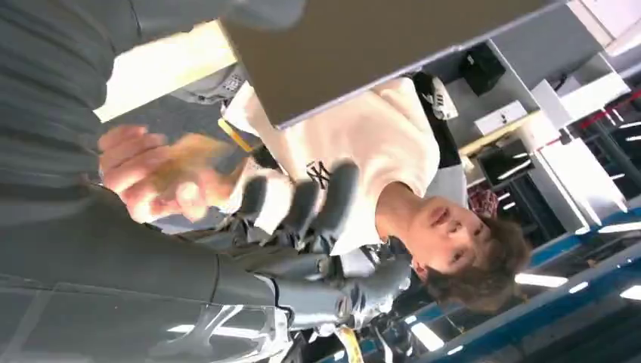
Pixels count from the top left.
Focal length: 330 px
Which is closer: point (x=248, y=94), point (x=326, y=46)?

Point (x=326, y=46)

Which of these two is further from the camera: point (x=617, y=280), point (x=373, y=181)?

Point (x=617, y=280)

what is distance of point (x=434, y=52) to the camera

21.4cm

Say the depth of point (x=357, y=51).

22.4cm

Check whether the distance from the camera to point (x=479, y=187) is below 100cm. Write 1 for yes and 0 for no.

0

